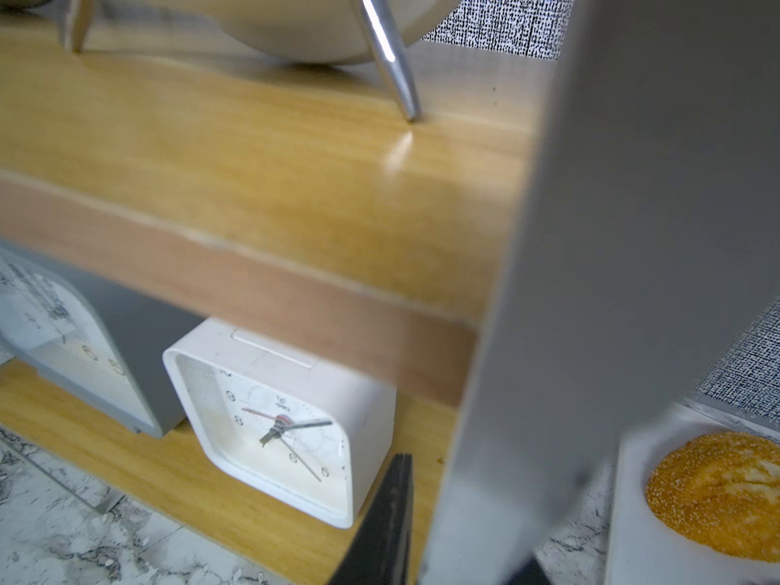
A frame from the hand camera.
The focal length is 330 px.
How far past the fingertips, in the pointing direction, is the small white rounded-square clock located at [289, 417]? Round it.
The small white rounded-square clock located at [289, 417] is 0.04 m ahead.
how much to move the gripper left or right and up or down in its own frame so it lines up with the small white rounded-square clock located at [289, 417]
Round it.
The sideways and vertical offset from the gripper's axis to the small white rounded-square clock located at [289, 417] is 0.07 m to the left and 0.03 m down.
